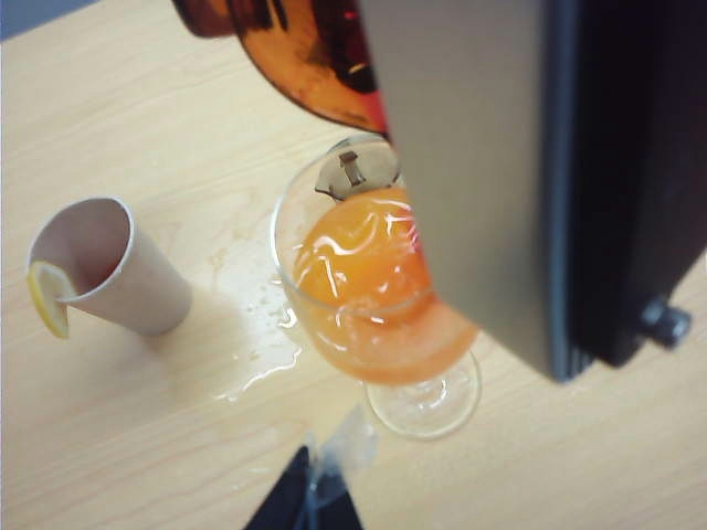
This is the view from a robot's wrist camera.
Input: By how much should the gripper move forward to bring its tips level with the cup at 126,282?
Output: 204 mm.
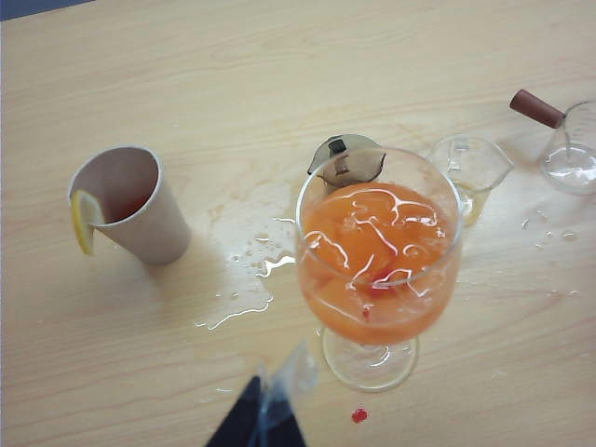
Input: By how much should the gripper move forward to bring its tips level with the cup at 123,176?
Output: 275 mm.
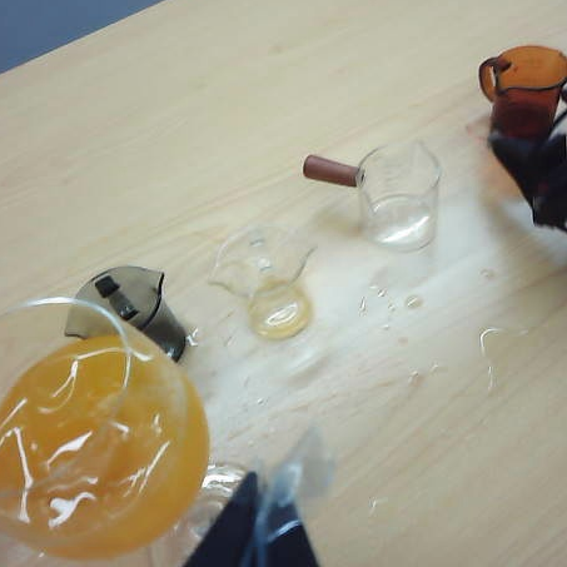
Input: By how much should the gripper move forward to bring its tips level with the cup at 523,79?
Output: 407 mm.
